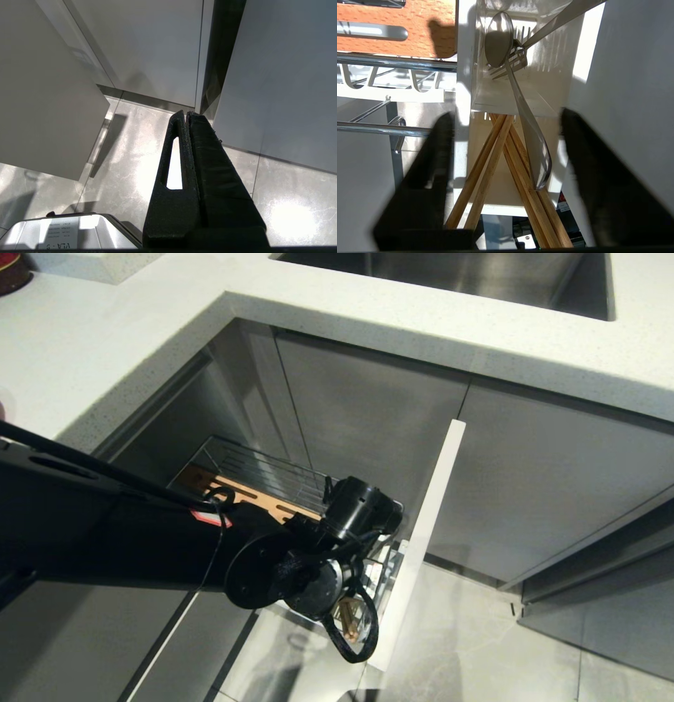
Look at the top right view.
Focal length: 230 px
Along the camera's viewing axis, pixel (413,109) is 73.9 cm out.
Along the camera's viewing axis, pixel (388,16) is 15.6 cm out.
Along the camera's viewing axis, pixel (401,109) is 72.5 cm out.
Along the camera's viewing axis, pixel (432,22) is 16.3 cm out.
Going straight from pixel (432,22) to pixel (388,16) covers 3.0 cm.
